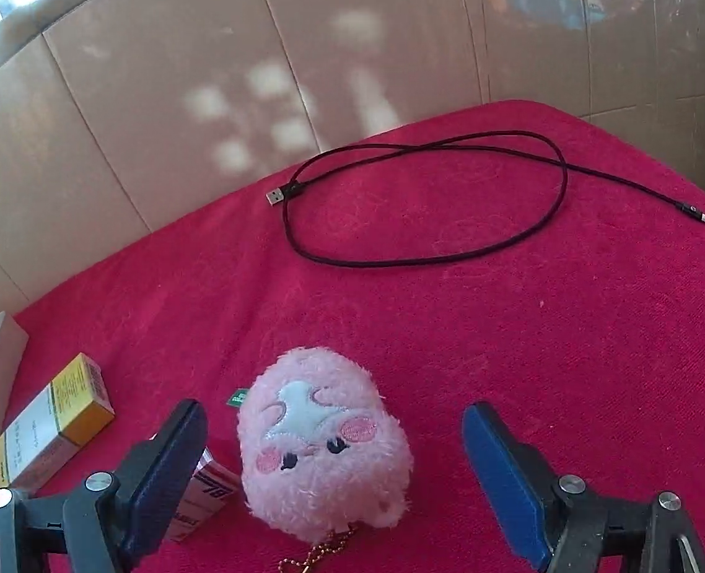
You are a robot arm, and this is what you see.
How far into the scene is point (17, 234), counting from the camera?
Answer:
Roughly 0.296 m from the viewpoint.
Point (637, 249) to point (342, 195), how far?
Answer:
Best guess: 0.221 m.
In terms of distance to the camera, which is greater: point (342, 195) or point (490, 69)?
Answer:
Point (490, 69) is the more distant one.
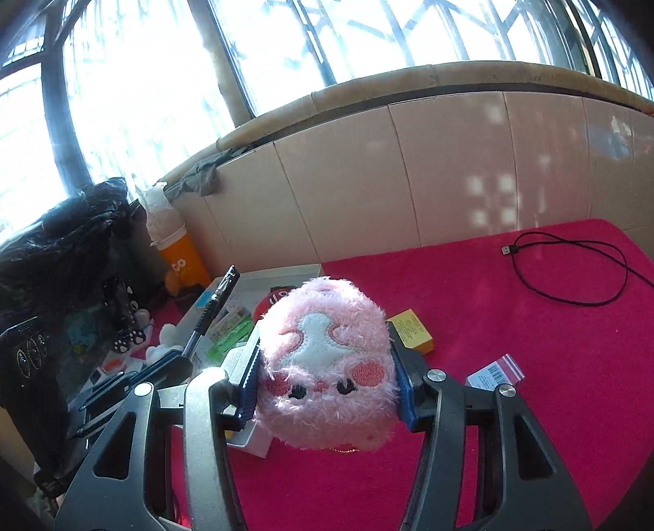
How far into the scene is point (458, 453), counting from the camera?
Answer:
Roughly 0.042 m from the viewpoint.
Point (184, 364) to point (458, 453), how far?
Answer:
Best guess: 0.181 m.
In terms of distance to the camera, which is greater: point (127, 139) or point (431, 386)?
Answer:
Point (127, 139) is the more distant one.
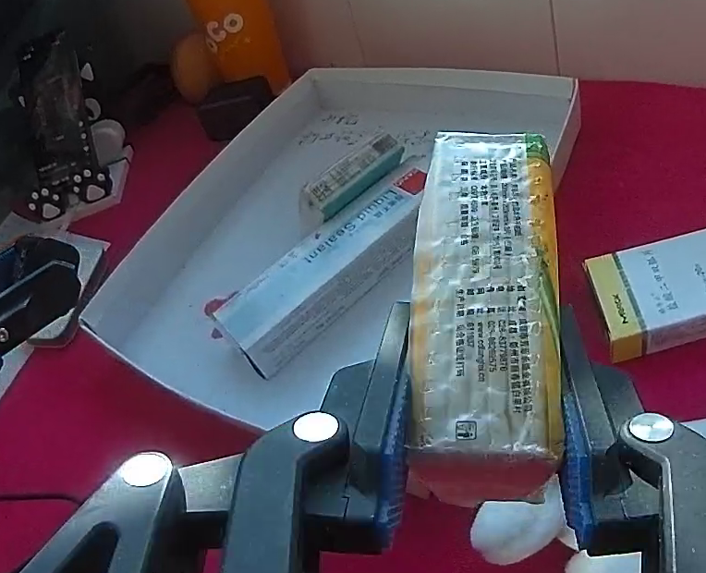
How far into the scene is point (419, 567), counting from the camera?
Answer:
Roughly 0.232 m from the viewpoint.
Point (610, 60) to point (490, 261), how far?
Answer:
Best guess: 0.399 m.
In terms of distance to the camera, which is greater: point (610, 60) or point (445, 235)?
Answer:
Point (610, 60) is the more distant one.
